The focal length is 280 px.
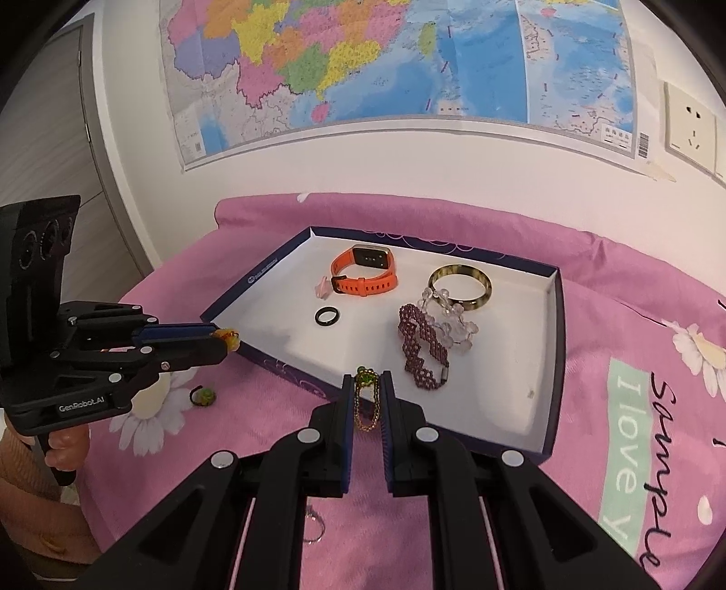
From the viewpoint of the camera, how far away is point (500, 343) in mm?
203

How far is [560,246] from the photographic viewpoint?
0.844ft

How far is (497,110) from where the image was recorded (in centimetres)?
21.8

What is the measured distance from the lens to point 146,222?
3.218ft

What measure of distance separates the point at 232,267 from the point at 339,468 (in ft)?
1.20

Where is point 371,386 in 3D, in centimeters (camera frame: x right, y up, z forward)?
(0.3, -3.4, 12.6)

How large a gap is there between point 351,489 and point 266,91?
1.725 ft

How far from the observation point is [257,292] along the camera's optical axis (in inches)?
11.32

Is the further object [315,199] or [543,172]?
[315,199]

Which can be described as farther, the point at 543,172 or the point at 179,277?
the point at 179,277

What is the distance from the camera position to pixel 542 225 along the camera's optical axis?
0.27 meters

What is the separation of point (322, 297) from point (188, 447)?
0.19 m

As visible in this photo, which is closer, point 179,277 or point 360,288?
point 360,288

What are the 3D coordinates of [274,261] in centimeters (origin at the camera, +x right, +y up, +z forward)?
(-10.4, 6.1, 30.7)

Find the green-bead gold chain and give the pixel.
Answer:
(365, 402)

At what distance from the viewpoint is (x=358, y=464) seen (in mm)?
153

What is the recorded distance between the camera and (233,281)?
335 mm

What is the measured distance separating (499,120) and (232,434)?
393 mm
